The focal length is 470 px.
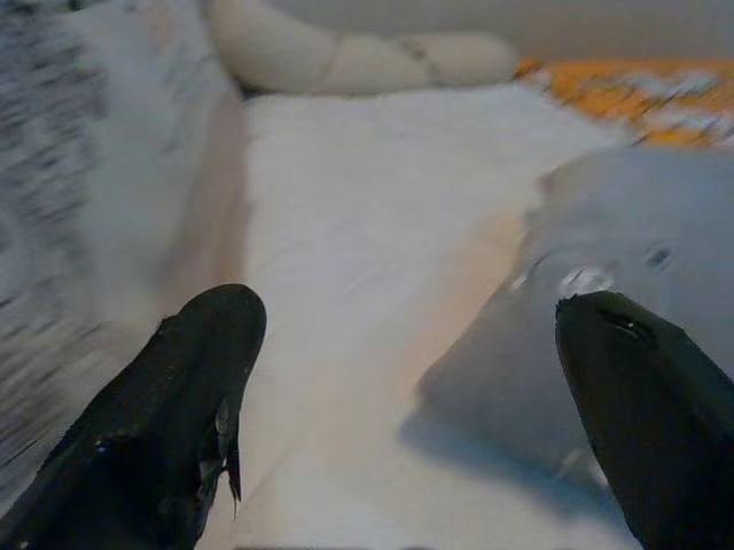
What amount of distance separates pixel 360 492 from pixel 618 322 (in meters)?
0.255

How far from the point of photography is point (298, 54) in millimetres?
939

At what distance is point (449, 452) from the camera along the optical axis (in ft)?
1.051

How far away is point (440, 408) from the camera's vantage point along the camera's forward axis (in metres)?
0.285

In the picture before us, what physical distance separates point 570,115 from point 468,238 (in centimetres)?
55.3

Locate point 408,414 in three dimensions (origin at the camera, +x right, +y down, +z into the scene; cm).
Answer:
(2.8, 10.1, 34.7)

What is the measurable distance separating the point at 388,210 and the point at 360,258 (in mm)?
120

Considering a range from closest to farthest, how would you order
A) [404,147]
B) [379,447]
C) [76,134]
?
[76,134], [379,447], [404,147]

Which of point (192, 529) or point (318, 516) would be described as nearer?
point (192, 529)

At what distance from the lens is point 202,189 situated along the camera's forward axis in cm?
52.5

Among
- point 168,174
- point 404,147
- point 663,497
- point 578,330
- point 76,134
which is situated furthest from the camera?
point 404,147

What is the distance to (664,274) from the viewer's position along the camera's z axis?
0.271 m

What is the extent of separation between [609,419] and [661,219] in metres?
0.275

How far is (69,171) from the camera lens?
25.0 cm

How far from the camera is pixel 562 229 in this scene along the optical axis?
12.71 inches

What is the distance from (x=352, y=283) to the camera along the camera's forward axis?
477 mm

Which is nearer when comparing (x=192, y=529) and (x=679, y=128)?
(x=192, y=529)

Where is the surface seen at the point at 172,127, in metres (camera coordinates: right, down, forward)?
(-0.196, -0.147, 0.464)

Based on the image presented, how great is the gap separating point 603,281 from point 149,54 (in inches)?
17.48

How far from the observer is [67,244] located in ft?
0.765

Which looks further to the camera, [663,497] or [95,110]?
[95,110]

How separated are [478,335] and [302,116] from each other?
69.8 centimetres

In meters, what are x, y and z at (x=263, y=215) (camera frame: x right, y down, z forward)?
(-0.133, -0.075, 0.584)
